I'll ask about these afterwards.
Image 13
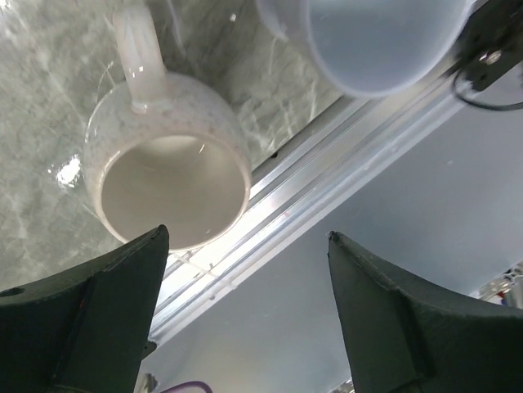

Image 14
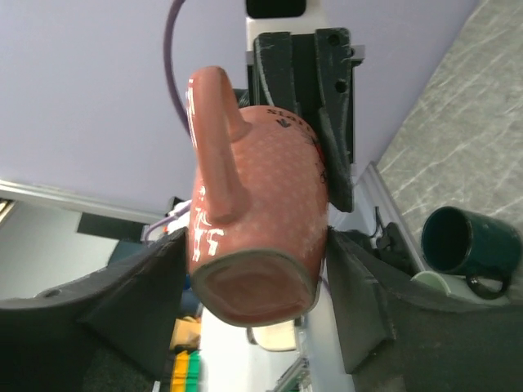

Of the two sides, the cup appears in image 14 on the right.
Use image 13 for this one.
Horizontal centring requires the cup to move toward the left.
